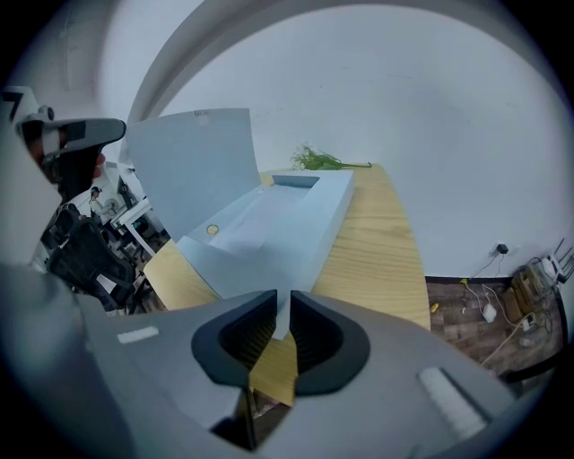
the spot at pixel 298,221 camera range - 172 mm.
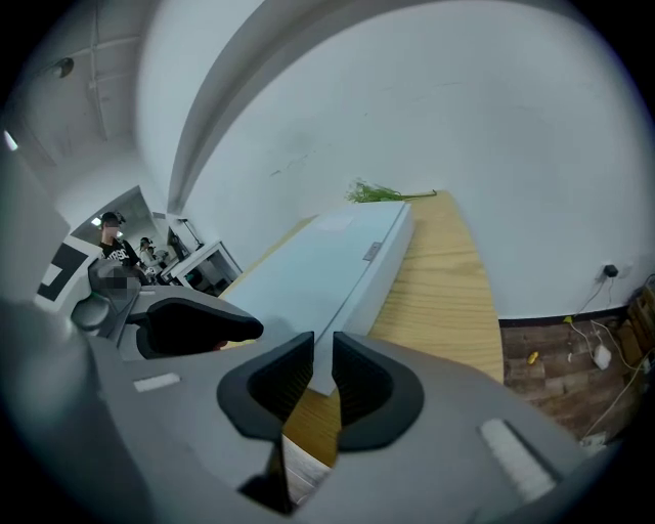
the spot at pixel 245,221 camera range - 971 mm.
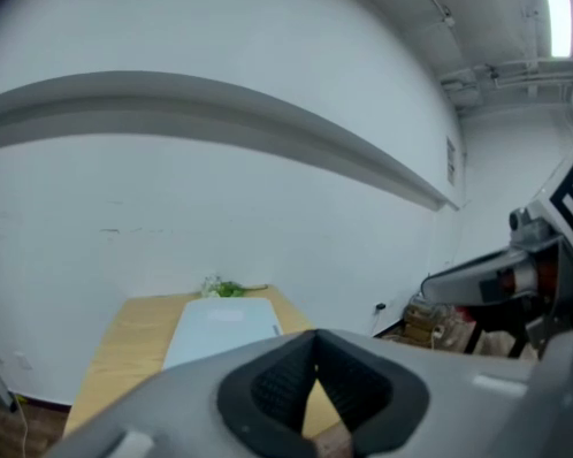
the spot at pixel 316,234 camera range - 844 mm.
